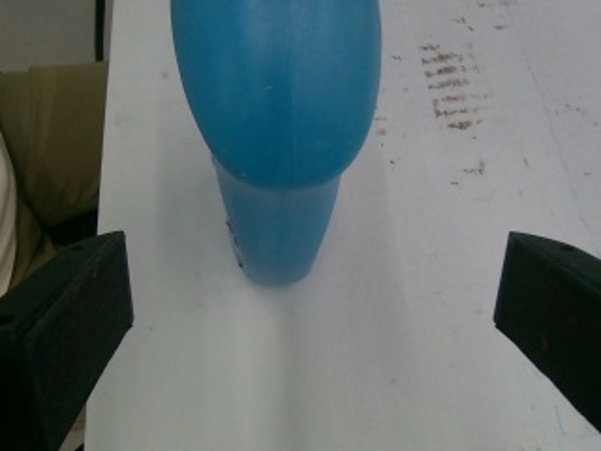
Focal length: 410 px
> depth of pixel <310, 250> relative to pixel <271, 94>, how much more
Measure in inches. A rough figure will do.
about 4 inches
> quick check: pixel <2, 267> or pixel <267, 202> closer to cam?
pixel <267, 202>
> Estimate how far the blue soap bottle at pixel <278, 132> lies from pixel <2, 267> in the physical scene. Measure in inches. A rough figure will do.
about 14 inches
